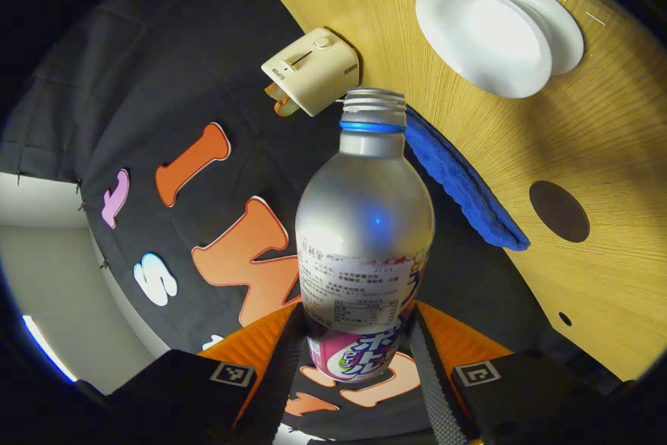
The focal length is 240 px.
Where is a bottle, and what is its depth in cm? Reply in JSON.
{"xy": [363, 219], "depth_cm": 8.2}
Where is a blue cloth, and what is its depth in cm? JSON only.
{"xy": [482, 206], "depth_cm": 34.4}
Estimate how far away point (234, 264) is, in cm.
53.3
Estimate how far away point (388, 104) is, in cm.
8.3
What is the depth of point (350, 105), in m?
0.087
